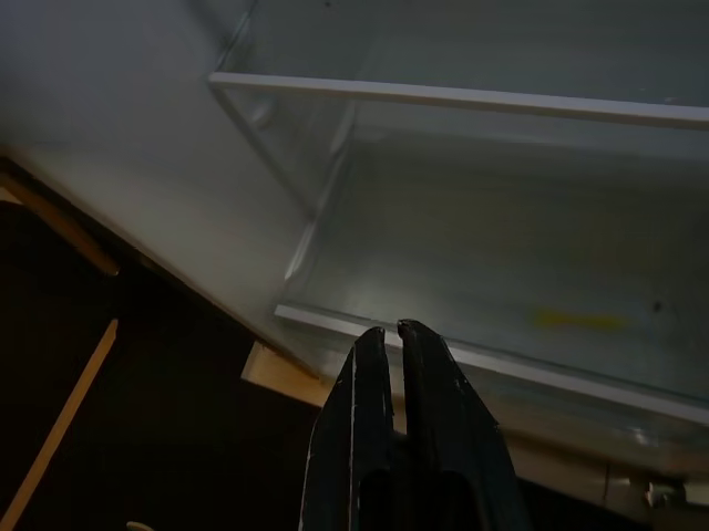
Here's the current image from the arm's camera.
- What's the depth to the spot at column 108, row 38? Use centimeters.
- 24.1 centimetres
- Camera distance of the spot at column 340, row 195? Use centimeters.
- 57.4 centimetres
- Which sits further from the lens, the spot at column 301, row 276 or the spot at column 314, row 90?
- the spot at column 301, row 276
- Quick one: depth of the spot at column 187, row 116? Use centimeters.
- 31.1 centimetres
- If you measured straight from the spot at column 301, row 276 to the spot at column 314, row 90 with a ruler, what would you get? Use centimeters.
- 26.0 centimetres
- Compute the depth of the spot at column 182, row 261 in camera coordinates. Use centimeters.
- 34.2 centimetres
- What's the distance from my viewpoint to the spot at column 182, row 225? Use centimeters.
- 33.2 centimetres
